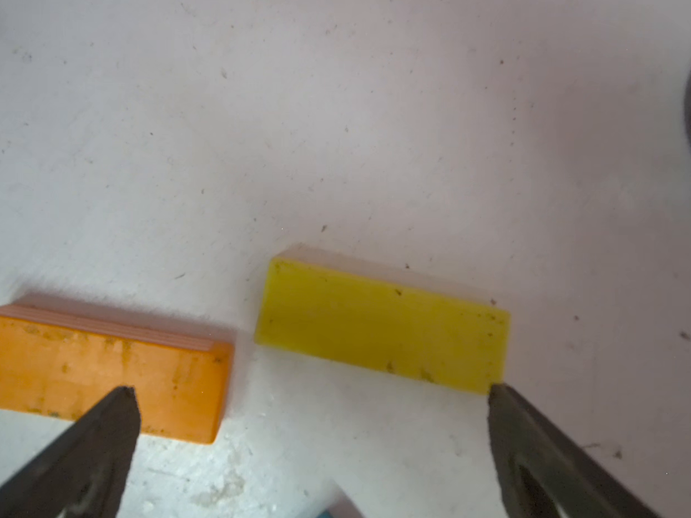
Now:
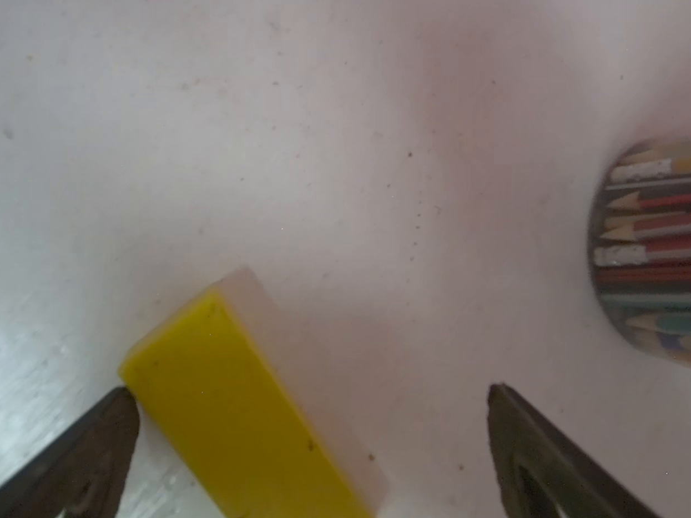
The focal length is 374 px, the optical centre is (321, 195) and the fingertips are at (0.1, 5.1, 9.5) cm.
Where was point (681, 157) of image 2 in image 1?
out of view
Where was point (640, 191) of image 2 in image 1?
out of view
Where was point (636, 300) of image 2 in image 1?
out of view
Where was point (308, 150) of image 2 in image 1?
[418, 66]
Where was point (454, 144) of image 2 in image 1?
[540, 50]
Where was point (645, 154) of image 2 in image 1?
out of view
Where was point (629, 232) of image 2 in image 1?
out of view
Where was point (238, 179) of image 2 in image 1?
[369, 91]
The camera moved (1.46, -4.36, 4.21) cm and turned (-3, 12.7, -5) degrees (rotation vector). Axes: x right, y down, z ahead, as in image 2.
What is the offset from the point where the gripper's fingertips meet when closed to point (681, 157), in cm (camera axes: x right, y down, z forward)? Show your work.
In image 1: out of view, so can't triangulate
Estimated depth ≈ 13.2 cm
Right of the camera ≈ 12.8 cm
Down from the camera ≈ -1.2 cm
From the fingertips = (right, down, depth) − fingertips = (12.8, -1.2, 13.2) − (0.1, 5.1, 9.5) = (12.7, -6.3, 3.7) cm
Between the fingers? no
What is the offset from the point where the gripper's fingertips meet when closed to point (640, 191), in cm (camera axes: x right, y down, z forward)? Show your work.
In image 1: out of view, so can't triangulate
Estimated depth ≈ 13.7 cm
Right of the camera = (x − centre x) × depth / focal length = (640 − 321) × 13.7 / 374 = 11.7 cm
Down from the camera = (y − centre y) × depth / focal length = (191 − 195) × 13.7 / 374 = -0.1 cm
From the fingertips = (right, down, depth) − fingertips = (11.7, -0.1, 13.7) − (0.1, 5.1, 9.5) = (11.6, -5.2, 4.2) cm
Between the fingers? no
